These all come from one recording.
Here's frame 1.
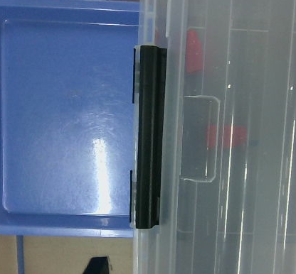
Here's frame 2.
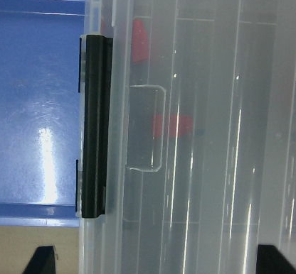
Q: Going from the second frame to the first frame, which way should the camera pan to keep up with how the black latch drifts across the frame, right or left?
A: right
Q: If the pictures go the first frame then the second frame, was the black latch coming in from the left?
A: no
